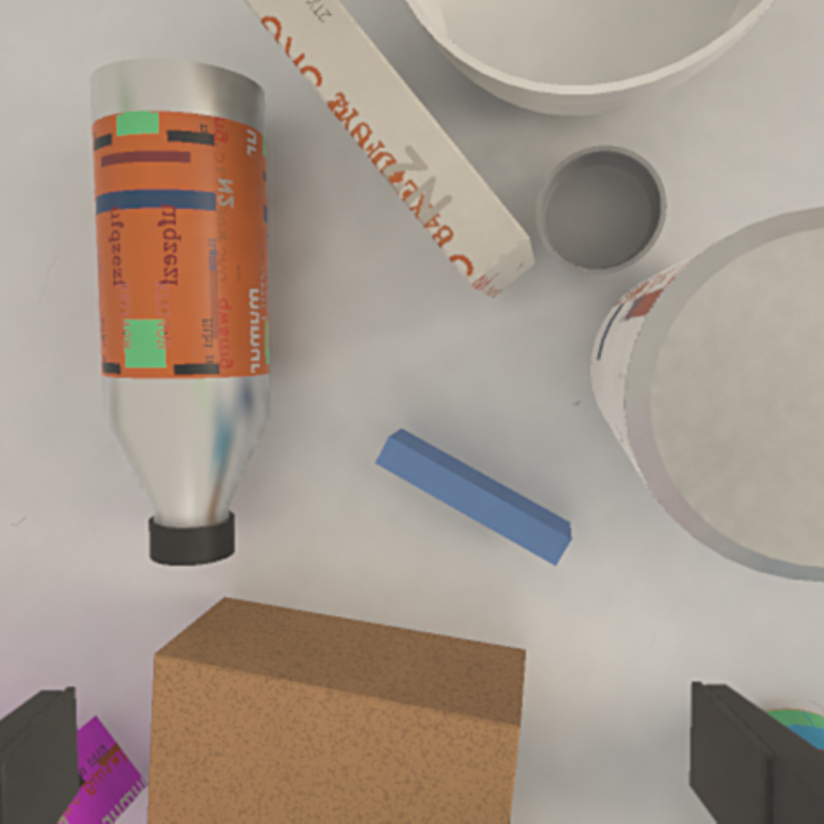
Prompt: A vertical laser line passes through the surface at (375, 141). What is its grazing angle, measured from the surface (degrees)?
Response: 89

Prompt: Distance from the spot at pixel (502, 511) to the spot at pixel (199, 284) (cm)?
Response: 12

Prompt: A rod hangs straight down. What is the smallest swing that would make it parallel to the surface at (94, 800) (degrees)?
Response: 0

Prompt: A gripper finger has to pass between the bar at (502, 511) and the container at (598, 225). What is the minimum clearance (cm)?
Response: 8

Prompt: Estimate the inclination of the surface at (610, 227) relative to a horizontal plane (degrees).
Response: 0

